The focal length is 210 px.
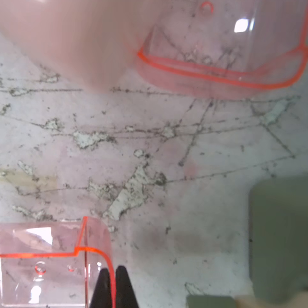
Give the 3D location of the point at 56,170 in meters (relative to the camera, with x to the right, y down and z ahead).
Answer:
(-0.052, 0.008, 0.106)

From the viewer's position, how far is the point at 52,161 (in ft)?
0.345

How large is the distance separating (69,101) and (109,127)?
2.4 centimetres

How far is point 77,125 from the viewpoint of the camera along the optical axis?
0.105 meters

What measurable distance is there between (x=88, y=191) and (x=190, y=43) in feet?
0.272

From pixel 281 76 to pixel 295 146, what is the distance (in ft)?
0.102

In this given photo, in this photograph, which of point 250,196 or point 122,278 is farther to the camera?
point 250,196

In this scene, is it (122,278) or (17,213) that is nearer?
(122,278)

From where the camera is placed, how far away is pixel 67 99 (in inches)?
4.04

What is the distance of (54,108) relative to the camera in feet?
0.336

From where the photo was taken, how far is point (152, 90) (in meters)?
0.106

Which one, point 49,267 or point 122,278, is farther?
point 49,267

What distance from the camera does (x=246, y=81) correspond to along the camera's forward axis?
110 millimetres

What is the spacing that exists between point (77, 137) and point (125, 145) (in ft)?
0.083

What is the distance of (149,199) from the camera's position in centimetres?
11.2

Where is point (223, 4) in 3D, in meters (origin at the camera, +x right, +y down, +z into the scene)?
(0.029, -0.062, 0.105)

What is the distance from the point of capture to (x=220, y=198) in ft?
0.379

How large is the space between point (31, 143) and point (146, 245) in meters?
0.080

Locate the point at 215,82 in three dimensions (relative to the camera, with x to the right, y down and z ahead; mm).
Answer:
(27, -31, 109)

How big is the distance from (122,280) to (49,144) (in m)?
0.070

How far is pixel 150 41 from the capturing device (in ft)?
0.341
